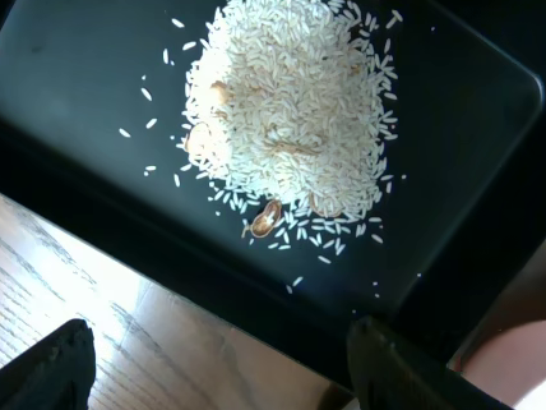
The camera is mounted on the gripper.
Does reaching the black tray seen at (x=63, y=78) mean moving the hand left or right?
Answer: left
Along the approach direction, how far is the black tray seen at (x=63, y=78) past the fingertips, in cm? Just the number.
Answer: 13.3
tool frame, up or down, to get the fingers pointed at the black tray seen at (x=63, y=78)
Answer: up
